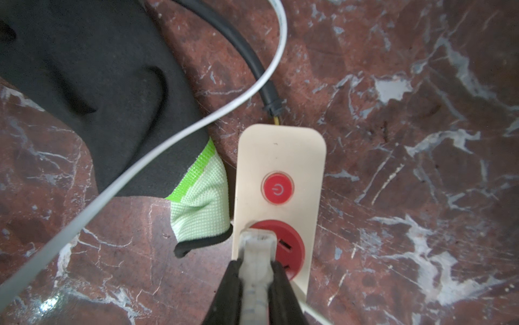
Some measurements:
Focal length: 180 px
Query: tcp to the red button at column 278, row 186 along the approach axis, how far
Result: 19 mm
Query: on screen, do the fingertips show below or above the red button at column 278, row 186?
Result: Below
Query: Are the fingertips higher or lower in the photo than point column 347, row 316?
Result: Higher
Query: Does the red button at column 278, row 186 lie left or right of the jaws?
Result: Right
